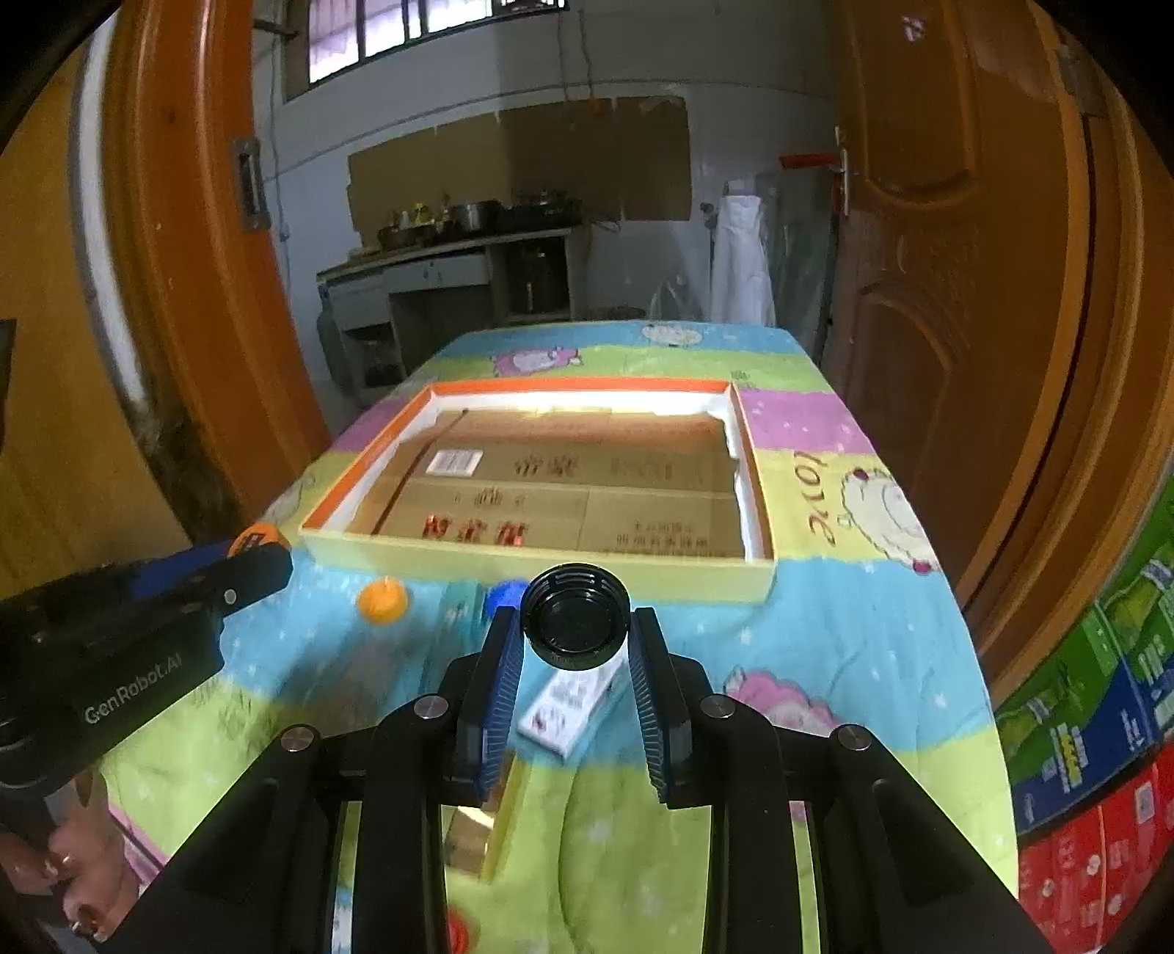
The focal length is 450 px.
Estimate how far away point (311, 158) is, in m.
1.718
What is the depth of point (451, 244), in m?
1.564
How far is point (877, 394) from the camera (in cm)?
79.9
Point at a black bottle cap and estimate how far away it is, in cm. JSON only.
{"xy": [577, 607], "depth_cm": 12.3}
